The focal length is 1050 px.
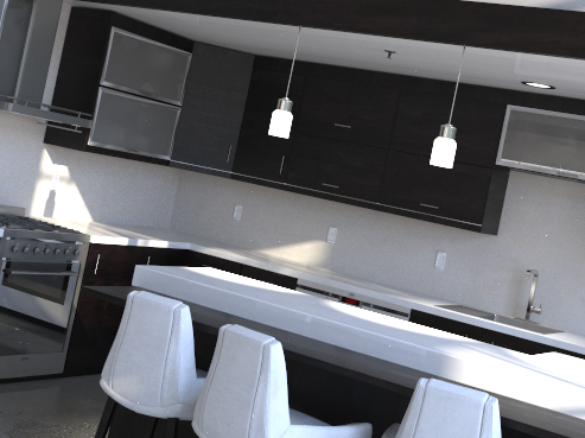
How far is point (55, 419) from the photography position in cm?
550

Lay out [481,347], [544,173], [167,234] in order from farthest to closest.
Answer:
[167,234] > [544,173] > [481,347]

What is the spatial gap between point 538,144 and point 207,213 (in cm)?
267

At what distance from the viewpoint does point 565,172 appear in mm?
6370

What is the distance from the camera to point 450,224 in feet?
22.0

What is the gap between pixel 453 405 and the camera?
3.38m

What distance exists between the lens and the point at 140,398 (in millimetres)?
3970

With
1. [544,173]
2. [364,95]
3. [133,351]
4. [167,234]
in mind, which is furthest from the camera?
[167,234]

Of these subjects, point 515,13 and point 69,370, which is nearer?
point 515,13

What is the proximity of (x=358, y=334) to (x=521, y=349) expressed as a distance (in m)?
2.24

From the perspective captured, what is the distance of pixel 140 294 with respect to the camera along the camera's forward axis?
4.01 metres

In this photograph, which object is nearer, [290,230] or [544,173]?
[544,173]

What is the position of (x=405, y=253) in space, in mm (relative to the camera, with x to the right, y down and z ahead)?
(761, 229, 7202)

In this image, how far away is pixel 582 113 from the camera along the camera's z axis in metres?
6.35

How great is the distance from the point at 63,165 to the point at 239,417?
3.80m

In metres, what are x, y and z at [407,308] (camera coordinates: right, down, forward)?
(0.69, 0.53, 6.43)

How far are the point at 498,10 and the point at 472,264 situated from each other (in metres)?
2.74

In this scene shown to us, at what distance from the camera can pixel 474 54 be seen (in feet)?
17.7

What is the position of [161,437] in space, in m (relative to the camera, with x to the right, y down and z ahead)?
(-0.56, 0.93, 4.56)

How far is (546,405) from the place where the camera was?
3.78 m

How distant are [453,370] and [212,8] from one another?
2.29 m

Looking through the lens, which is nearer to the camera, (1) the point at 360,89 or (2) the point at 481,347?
(2) the point at 481,347

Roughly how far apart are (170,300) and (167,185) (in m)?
4.14
